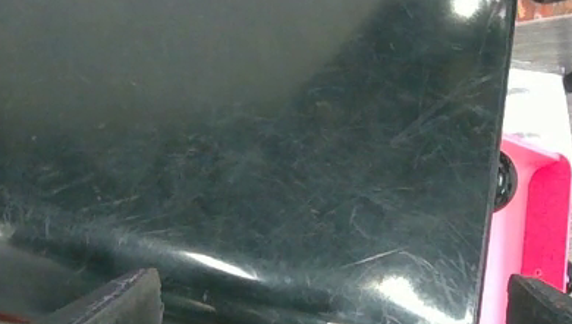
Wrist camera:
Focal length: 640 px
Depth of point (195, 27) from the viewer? 212 millimeters
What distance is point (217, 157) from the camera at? 201 millimeters
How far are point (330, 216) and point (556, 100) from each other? 360 millimeters
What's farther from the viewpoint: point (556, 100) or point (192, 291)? point (556, 100)
